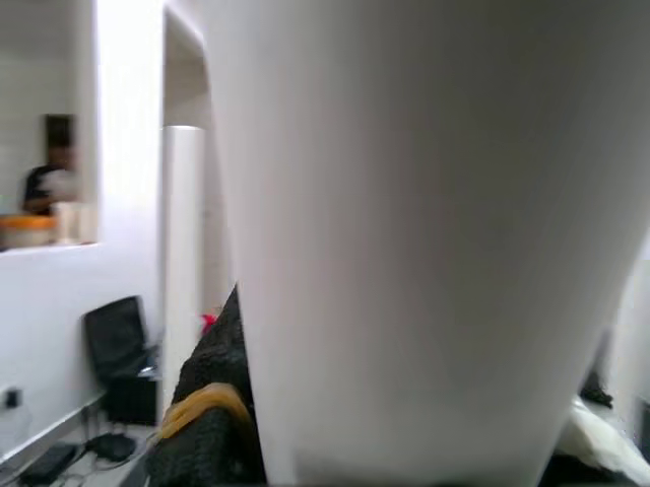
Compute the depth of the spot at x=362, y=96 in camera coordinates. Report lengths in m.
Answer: 0.046 m.
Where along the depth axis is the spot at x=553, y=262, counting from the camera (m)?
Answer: 0.050 m.
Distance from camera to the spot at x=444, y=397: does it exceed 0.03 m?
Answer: Yes.
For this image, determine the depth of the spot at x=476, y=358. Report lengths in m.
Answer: 0.054 m.
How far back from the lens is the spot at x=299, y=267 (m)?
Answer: 0.055 m.
